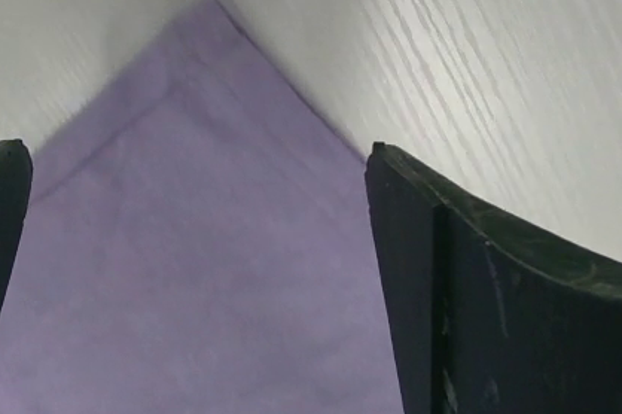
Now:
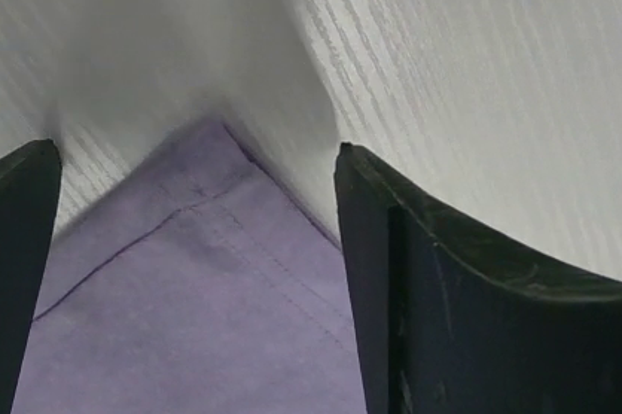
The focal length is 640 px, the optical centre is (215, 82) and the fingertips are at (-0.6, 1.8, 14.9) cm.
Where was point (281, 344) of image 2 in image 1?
[282, 223]
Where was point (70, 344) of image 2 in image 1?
[96, 208]
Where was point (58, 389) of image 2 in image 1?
[87, 252]
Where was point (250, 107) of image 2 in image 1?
out of view
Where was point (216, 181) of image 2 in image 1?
[211, 49]
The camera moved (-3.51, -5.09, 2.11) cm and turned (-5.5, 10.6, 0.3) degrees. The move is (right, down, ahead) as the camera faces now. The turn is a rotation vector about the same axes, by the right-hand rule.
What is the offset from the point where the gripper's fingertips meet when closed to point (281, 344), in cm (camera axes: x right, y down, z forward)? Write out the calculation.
Match in image 1: (282, 223)
Lens distortion: small
With the camera's turn undone = (282, 223) rotated by (5.5, -10.6, -0.3) degrees = (164, 159)
Disparity in y = 159 - 344 = -185 px
Pixels from centre = 159 - 82 = 77 px
Depth = (focal length × move down - pixels from centre × move ahead) / disparity = (640 × (-5.09) - 77 × 2.11) / (-185) = (-3257.6 - 162.47) / (-185) = -3420.07 / (-185) = 18.5 cm
Right of the camera = (x - centre x) × depth / focal length = (281 - 215) × 18.5 / 640 = 1.9 cm
Down from the camera = (y - centre y) × depth / focal length = (344 - 82) × 18.5 / 640 = 7.6 cm
From the fingertips = (right, down, depth) - fingertips = (1.9, 7.6, 18.5) - (-0.6, 1.8, 14.9) = (2.5, 5.8, 3.6) cm
Would the fingertips close on that exact spot? no
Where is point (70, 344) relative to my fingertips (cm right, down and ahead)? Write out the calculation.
Match in image 1: (96, 208)
Lens distortion: small
With the camera's turn undone = (96, 208) rotated by (5.5, -10.6, -0.3) degrees = (-29, 151)
Disparity in y = 151 - 344 = -193 px
Pixels from centre = 151 - 82 = 69 px
Depth = (focal length × move down - pixels from centre × move ahead) / disparity = (640 × (-5.09) - 69 × 2.11) / (-193) = (-3257.6 - 145.59) / (-193) = -3403.19 / (-193) = 17.6 cm
Right of the camera = (x - centre x) × depth / focal length = (70 - 215) × 17.6 / 640 = -4.0 cm
Down from the camera = (y - centre y) × depth / focal length = (344 - 82) × 17.6 / 640 = 7.2 cm
From the fingertips = (right, down, depth) - fingertips = (-4.0, 7.2, 17.6) - (-0.6, 1.8, 14.9) = (-3.4, 5.4, 2.7) cm
Would the fingertips close on that exact spot? no
